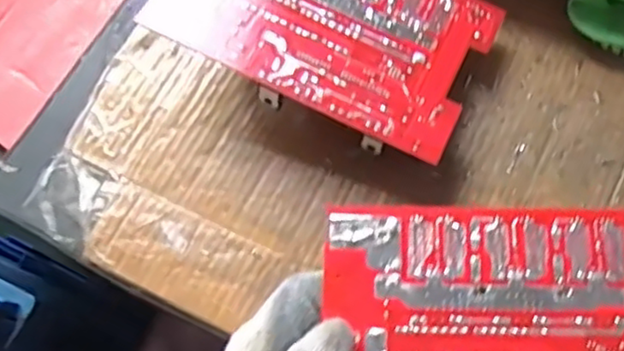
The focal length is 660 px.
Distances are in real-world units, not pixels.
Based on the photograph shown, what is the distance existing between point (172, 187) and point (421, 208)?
16.4 cm

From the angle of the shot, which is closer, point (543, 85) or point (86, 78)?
point (543, 85)

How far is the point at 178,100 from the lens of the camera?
0.46 meters

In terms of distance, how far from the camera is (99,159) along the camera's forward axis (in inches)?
17.63

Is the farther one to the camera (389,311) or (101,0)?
(101,0)

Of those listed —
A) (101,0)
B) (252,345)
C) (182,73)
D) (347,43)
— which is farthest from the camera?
(101,0)

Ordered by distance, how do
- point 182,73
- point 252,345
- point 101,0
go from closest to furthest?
point 252,345 → point 182,73 → point 101,0

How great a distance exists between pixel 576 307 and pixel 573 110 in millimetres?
144

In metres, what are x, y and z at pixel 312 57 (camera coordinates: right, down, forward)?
(0.001, -0.071, 0.406)

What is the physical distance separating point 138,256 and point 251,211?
74mm

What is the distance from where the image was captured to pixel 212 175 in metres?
0.44

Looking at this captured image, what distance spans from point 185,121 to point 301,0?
0.11 meters

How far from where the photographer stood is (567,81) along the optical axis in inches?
16.90

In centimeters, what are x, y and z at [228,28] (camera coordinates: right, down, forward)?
(-4.8, -8.7, 40.3)

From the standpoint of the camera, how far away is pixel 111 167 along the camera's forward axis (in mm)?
444

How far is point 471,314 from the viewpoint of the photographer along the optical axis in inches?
13.61

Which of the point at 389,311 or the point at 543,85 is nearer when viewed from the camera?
the point at 389,311

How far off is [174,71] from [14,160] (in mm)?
117

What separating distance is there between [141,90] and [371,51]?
0.16 meters

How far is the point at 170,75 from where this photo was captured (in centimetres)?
46.7

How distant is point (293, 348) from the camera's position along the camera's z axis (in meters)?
0.33

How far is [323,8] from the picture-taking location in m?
0.42

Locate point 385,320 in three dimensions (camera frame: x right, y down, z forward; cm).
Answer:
(4.0, 7.8, 34.9)
